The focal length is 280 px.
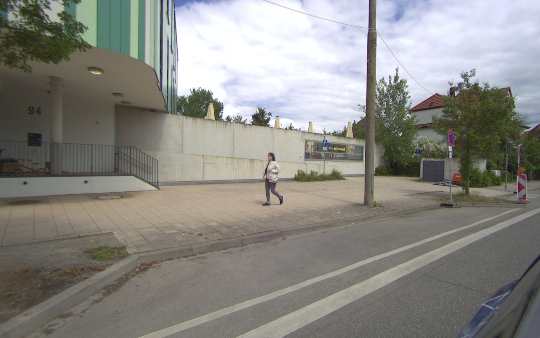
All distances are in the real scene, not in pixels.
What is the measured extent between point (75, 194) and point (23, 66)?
6081 mm

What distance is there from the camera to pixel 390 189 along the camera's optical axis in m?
14.5

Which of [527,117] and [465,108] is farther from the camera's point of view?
[527,117]

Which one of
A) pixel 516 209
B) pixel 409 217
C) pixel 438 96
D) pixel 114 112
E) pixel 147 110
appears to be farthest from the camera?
pixel 438 96

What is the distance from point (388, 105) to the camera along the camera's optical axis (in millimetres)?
27354

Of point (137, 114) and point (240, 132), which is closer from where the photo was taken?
point (137, 114)

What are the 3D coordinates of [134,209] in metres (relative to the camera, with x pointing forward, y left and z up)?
(7.06, 3.34, -1.05)

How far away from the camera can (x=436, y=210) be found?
9508 mm

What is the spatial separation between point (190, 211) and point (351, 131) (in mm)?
25835

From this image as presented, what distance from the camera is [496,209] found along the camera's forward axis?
9944 mm

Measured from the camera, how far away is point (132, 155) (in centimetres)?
1157

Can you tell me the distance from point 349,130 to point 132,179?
24570 mm

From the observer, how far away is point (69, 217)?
19.5 feet

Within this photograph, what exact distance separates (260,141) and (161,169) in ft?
23.9

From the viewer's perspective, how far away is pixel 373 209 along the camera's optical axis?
870 centimetres

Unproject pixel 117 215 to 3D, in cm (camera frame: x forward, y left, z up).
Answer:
(637, 340, -109)

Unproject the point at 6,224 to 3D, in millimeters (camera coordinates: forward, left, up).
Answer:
(5244, 4889, -1067)

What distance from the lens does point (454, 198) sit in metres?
11.8

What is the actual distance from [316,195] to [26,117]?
37.8 feet

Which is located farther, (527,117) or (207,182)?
(527,117)

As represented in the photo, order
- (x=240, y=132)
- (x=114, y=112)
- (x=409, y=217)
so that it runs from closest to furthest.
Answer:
(x=409, y=217) < (x=114, y=112) < (x=240, y=132)

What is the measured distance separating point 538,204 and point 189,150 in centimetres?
1614

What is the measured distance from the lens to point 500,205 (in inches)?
435
